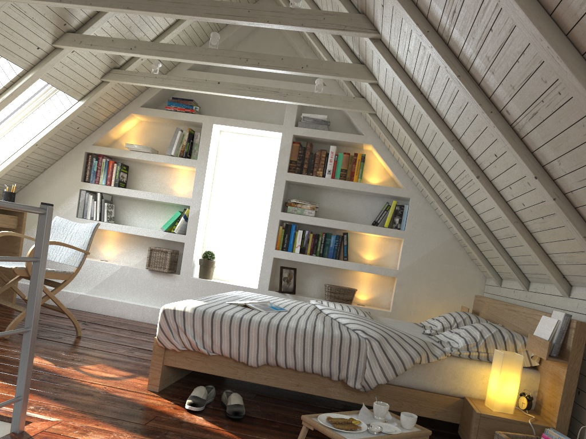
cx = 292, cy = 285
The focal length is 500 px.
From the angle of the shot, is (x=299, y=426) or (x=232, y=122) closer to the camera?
(x=299, y=426)

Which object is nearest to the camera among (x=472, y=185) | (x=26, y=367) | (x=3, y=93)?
(x=26, y=367)

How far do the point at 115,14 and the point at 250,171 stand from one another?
5.55 feet

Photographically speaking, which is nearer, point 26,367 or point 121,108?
point 26,367

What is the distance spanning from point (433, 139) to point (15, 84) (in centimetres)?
274

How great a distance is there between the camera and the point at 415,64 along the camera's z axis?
7.32 feet

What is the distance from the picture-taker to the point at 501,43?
4.85ft

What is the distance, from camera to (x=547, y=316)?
7.53 feet

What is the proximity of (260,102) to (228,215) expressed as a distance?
1.04 meters

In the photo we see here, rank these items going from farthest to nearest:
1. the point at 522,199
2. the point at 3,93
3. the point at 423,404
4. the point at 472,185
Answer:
the point at 3,93 → the point at 472,185 → the point at 423,404 → the point at 522,199

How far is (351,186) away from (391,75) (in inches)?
59.0

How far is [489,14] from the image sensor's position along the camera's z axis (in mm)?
1432

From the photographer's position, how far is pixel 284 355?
92.8 inches

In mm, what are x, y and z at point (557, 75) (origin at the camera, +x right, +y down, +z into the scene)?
(662, -525, 1261)

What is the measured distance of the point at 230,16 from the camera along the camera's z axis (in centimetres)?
247

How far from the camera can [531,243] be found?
236cm

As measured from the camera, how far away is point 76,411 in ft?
6.86

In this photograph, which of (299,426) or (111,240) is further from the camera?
(111,240)

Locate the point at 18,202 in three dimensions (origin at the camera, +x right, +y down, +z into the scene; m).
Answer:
(-2.50, -0.75, 4.57)

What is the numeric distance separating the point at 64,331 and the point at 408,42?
9.31 feet

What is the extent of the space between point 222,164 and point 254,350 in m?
2.61

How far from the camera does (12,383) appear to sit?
90.2 inches

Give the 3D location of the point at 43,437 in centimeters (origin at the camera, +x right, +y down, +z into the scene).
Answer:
(-89, 55, 179)
